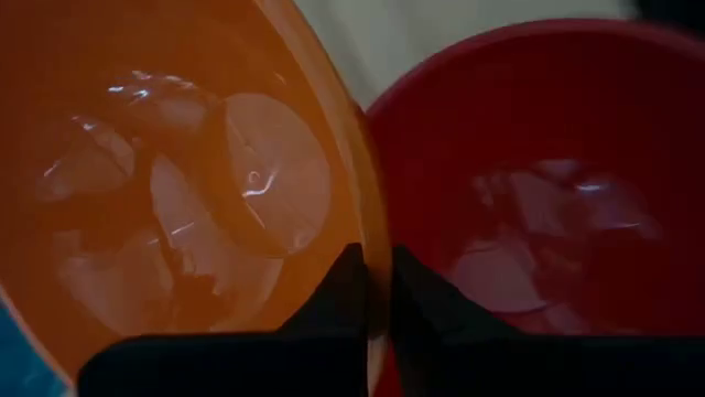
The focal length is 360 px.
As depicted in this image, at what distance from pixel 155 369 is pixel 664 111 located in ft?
0.881

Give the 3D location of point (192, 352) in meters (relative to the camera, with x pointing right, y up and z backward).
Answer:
(-0.016, -0.014, -0.034)

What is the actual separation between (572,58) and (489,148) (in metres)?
0.071

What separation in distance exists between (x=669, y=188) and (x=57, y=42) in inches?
13.37

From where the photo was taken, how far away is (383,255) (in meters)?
0.090

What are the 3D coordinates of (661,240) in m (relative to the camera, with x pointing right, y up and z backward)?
(0.200, -0.025, -0.231)

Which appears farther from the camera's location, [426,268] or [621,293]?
[621,293]

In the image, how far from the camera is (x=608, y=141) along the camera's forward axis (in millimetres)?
230

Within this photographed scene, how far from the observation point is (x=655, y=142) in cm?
21.5

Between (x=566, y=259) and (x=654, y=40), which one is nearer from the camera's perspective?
(x=654, y=40)

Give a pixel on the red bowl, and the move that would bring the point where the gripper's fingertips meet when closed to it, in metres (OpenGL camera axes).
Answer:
[552, 199], offset (0.132, 0.022, -0.147)

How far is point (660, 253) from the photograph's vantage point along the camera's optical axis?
231mm

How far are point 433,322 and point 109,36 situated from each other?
0.182m

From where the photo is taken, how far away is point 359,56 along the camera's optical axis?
0.314m

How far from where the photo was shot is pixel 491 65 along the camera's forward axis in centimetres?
20.5

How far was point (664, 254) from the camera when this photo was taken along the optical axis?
22.9 cm

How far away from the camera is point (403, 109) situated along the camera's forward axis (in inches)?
8.38

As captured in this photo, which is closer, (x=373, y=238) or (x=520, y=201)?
(x=373, y=238)
